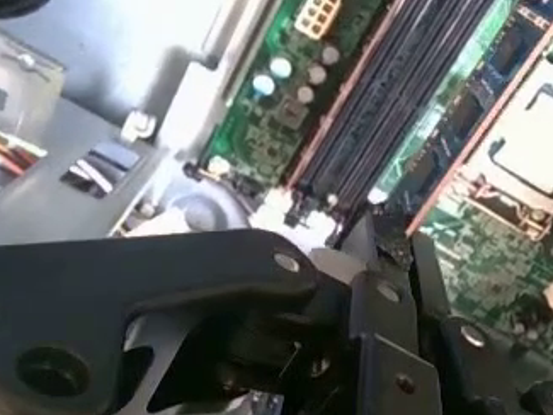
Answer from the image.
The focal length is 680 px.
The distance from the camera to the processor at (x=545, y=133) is 26 centimeters.
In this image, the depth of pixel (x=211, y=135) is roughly 30 centimeters.
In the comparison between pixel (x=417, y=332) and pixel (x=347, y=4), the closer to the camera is pixel (x=417, y=332).
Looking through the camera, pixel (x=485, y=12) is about 25 centimeters away.
